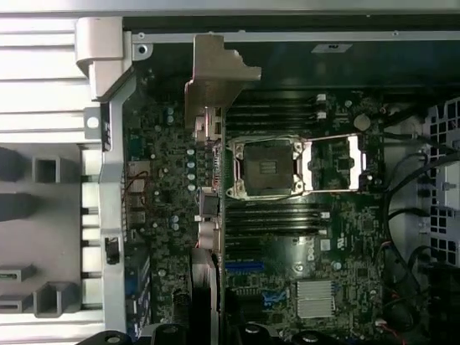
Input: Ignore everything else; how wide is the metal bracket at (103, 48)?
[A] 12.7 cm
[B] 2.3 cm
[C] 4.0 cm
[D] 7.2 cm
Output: C
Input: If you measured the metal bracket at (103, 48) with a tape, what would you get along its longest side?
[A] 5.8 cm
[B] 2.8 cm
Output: A
